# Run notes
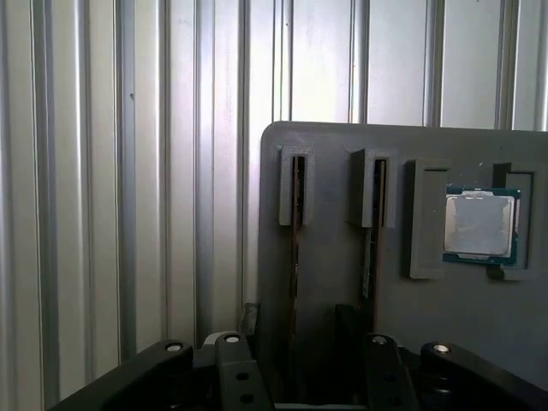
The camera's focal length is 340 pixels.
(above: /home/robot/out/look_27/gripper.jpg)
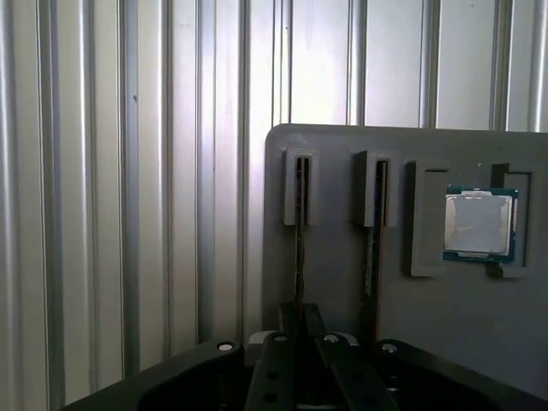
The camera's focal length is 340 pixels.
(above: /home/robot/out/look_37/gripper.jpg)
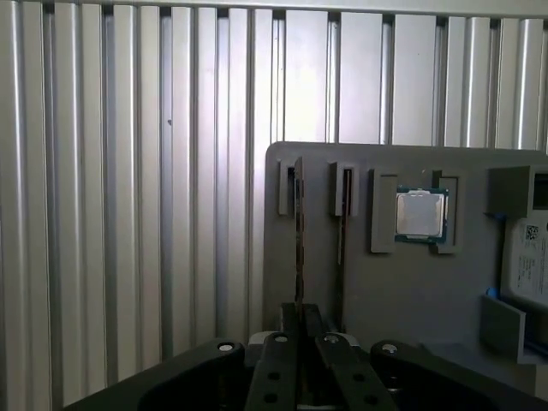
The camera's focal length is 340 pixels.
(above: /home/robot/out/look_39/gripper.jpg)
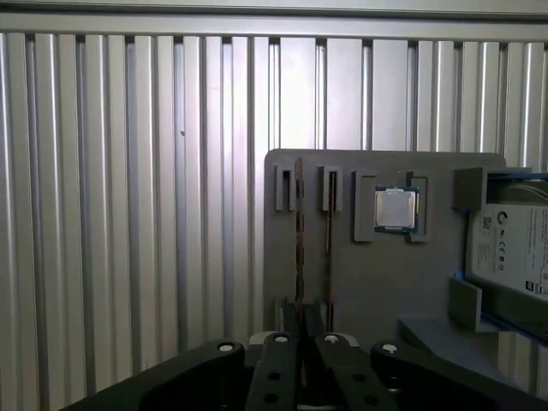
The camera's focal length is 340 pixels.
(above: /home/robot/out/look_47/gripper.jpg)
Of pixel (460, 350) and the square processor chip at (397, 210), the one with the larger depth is the square processor chip at (397, 210).
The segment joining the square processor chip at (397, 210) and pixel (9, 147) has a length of 0.32m.
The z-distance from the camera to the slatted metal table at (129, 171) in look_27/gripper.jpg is 0.17m.
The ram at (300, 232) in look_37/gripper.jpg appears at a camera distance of 0.16m.
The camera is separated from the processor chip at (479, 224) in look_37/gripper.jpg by 0.17m.
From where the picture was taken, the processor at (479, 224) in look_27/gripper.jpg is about 0.16m away.
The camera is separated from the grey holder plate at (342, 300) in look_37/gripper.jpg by 0.18m.
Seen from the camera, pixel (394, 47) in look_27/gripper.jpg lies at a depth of 0.17m.
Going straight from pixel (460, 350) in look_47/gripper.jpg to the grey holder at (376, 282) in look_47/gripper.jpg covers 0.08m.
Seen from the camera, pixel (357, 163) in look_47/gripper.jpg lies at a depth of 0.28m.
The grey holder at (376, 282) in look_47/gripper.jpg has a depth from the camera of 0.29m.
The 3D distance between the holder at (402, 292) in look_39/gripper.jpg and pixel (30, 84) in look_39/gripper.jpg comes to 0.30m.
